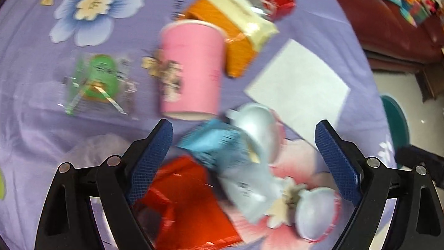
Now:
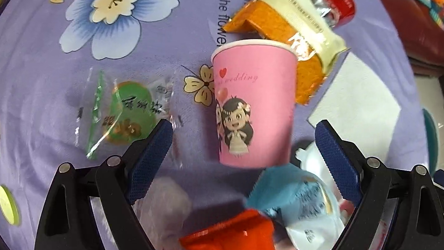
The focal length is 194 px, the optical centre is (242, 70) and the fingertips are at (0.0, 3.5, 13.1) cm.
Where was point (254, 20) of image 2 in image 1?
[196, 12]
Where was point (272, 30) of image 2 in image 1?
[209, 18]
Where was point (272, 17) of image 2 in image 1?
[209, 8]
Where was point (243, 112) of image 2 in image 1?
[178, 70]
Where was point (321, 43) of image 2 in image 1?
[250, 26]
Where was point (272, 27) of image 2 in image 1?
[209, 16]
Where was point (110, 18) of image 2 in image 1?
[91, 16]
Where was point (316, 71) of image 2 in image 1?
[247, 49]
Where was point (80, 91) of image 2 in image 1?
[65, 70]
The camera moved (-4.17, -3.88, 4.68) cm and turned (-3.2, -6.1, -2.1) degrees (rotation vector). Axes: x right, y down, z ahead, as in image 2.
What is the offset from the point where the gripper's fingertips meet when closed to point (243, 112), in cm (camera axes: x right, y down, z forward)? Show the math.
Match in image 1: (178, 70)
Lens distortion: small
Corrected for the turn = (178, 70) rotated by (3.2, 6.1, 2.1) degrees = (200, 57)
Disparity in y = 57 - 112 = -55 px
Pixels from centre = 57 - 70 = -13 px
Depth = (focal length * move down - pixels from centre * move ahead) / disparity = (194 * (-3.88) - (-13) * 4.68) / (-55) = (-752.72 - (-60.84)) / (-55) = -691.88 / (-55) = 12.6 cm
Right of the camera = (x - centre x) * depth / focal length = (243 - 242) * 12.6 / 194 = 0.1 cm
Down from the camera = (y - centre y) * depth / focal length = (112 - 70) * 12.6 / 194 = 2.7 cm
From the fingertips = (right, down, depth) - fingertips = (0.1, 2.7, 12.6) - (0.0, 3.5, 13.1) = (0.1, -0.8, -0.5) cm
If I closed now, would that point be between the fingertips? yes
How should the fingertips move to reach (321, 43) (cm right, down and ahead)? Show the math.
Match in image 1: (250, 26)
Lens distortion: too large to triangulate
Estimated depth ≈ 17.7 cm
Right of the camera ≈ 7.7 cm
Down from the camera ≈ -2.7 cm
From the fingertips = (right, down, depth) - fingertips = (7.7, -2.7, 17.7) - (0.0, 3.5, 13.1) = (7.7, -6.2, 4.6) cm
If I closed now, would that point be between the fingertips? no
